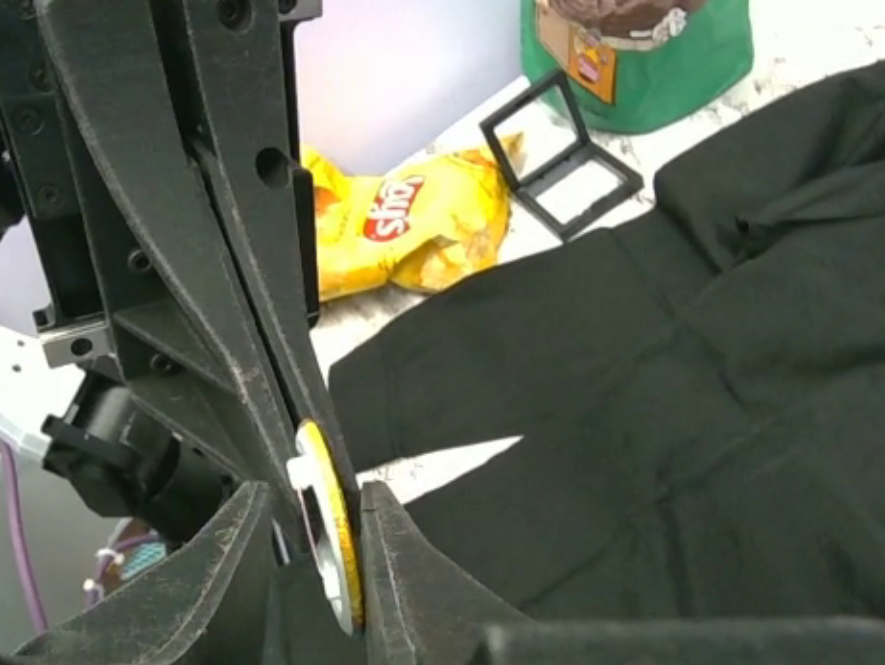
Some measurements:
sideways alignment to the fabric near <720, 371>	right 0.211 metres
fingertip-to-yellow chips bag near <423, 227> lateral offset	right 0.067 metres
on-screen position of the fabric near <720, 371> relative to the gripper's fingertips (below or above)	above
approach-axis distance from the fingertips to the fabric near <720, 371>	0.191 metres
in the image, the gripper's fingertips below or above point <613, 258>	below
